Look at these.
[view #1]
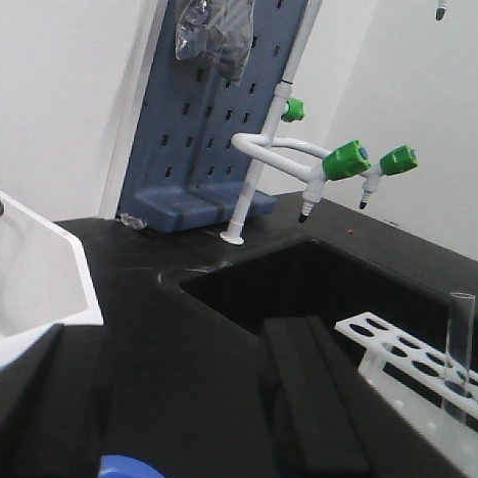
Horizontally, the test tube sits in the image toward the right.
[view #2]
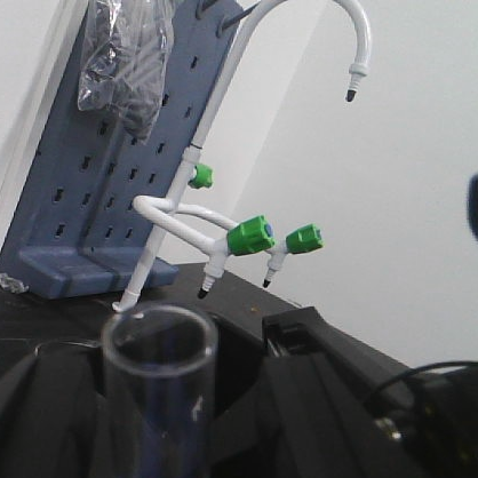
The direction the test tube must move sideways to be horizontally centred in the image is right.
